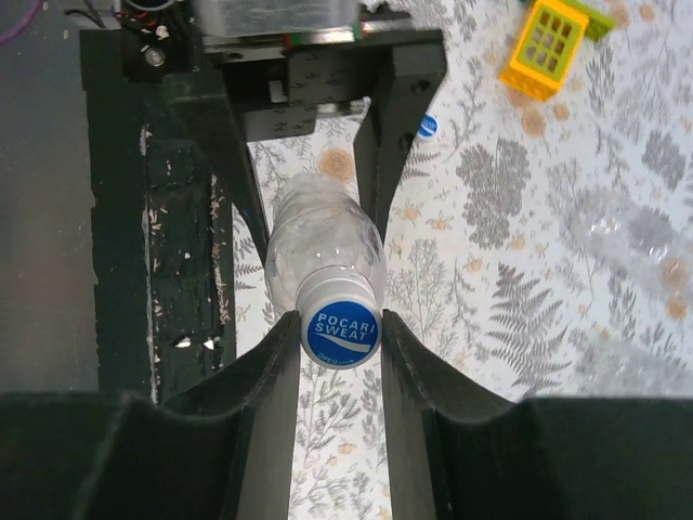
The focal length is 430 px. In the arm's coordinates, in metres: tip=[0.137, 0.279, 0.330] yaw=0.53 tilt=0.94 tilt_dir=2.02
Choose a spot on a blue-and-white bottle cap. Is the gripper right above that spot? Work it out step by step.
Blue-and-white bottle cap: pixel (338, 308)
Where the gripper would land: (342, 319)
Offset right in the picture ≈ -0.002 m
Offset up in the picture ≈ 0.005 m
Picture right, in the arm's axes = (cos(yaw), sin(yaw)) = (cos(0.53), sin(0.53)) = (0.863, 0.506)
Picture up, in the arm's axes = (-sin(yaw), cos(yaw)) = (-0.506, 0.863)
Move = offset right × picture right + offset up × picture up = -0.002 × (0.863, 0.506) + 0.005 × (-0.506, 0.863) = (-0.004, 0.003) m
Target = tip + move = (0.137, 0.279) + (-0.004, 0.003) = (0.133, 0.282) m
Length of the move = √((-0.004)² + 0.003²) = 0.005 m
Lined up (within 0.02 m)? 0.005 < 0.02, so yes
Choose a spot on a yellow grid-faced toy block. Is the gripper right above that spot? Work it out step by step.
Yellow grid-faced toy block: pixel (537, 67)
Where the gripper would land: (342, 319)
Offset right in the picture ≈ 0.241 m
Offset up in the picture ≈ 0.257 m
Picture right, in the arm's axes = (cos(yaw), sin(yaw)) = (cos(0.53), sin(0.53)) = (0.863, 0.506)
Picture up, in the arm's axes = (-sin(yaw), cos(yaw)) = (-0.506, 0.863)
Move = offset right × picture right + offset up × picture up = 0.241 × (0.863, 0.506) + 0.257 × (-0.506, 0.863) = (0.078, 0.344) m
Target = tip + move = (0.137, 0.279) + (0.078, 0.344) = (0.215, 0.623) m
Length of the move = √(0.078² + 0.344²) = 0.353 m
Lined up (within 0.02 m)? 0.353 ≥ 0.02, so no
